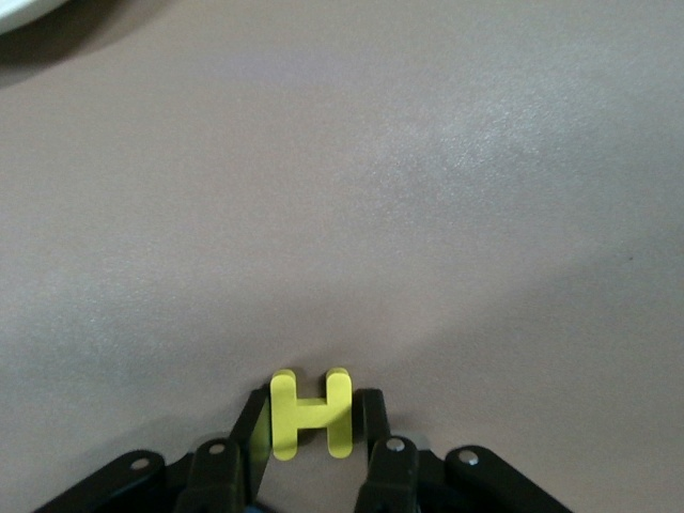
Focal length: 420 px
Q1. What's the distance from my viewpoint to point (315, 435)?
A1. about 6.2in

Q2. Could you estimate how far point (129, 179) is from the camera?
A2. about 6.0in

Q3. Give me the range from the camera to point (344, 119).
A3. about 6.1in

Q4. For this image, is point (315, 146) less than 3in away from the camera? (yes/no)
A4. no

